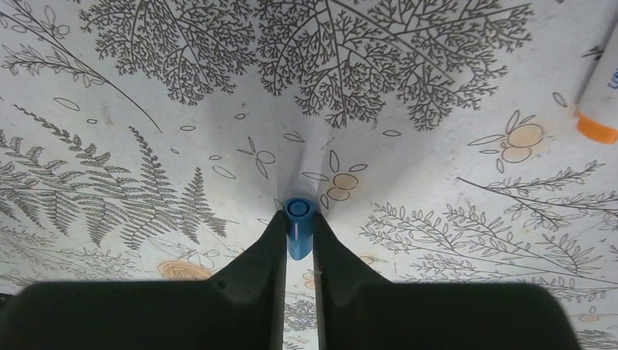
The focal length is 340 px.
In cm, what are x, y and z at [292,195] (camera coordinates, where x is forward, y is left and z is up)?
(14.1, 0.7, -0.9)

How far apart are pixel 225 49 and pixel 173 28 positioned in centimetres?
1.5

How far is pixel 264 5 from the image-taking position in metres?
0.09

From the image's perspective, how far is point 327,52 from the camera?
9.3 cm

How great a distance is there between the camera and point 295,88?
0.10 meters

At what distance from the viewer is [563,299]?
17.5 cm

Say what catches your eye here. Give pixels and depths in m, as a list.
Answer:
- blue cap (298, 210): 0.144 m

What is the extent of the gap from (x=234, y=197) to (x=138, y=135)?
4.5 centimetres

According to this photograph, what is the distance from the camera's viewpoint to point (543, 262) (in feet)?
0.50

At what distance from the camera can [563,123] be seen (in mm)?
100

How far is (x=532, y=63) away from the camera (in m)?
0.09

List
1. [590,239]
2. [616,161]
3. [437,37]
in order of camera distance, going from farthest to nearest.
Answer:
[590,239]
[616,161]
[437,37]

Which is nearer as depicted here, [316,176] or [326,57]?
[326,57]

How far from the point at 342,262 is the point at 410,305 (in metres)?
0.06

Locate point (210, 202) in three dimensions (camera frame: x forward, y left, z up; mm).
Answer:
(151, 44, -12)

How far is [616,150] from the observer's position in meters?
0.10

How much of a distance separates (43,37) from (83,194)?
0.08 metres

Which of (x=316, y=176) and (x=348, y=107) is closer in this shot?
(x=348, y=107)
